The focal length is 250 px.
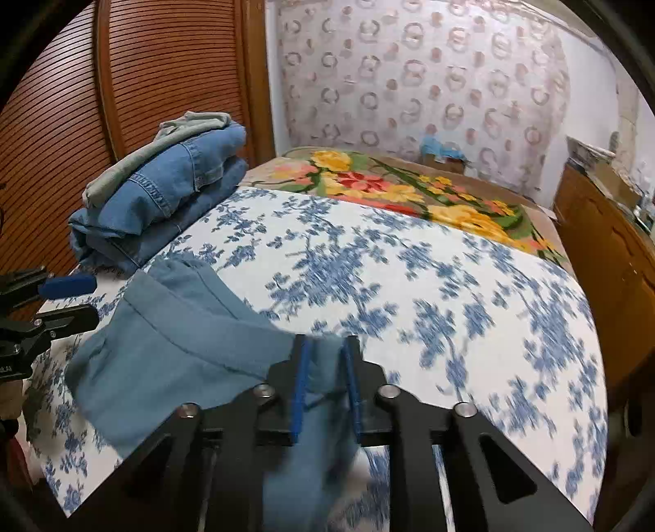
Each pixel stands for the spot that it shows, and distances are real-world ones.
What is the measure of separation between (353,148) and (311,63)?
0.845 meters

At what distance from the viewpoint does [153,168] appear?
0.209 m

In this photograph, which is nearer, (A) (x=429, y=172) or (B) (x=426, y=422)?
(B) (x=426, y=422)

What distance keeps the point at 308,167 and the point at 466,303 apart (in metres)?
1.102

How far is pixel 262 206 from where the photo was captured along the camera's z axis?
315mm

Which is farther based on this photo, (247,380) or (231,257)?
(231,257)

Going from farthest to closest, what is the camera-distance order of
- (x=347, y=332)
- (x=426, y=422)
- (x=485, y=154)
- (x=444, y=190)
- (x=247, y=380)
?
(x=485, y=154), (x=444, y=190), (x=347, y=332), (x=247, y=380), (x=426, y=422)

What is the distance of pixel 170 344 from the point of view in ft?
0.484

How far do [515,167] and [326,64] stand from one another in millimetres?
1650

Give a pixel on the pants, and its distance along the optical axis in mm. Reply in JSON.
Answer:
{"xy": [184, 339], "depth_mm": 151}

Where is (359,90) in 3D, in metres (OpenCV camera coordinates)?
(0.247, -1.450, 1.549)

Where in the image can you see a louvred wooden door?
(123,82)

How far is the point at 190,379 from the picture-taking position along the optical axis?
133 millimetres

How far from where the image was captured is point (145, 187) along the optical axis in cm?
20.2

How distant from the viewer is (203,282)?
0.652ft

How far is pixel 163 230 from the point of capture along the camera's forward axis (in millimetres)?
247

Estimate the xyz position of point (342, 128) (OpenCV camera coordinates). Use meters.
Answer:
(0.131, -1.237, 1.823)

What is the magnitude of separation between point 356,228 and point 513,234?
0.858m

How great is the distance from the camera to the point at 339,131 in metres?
1.854
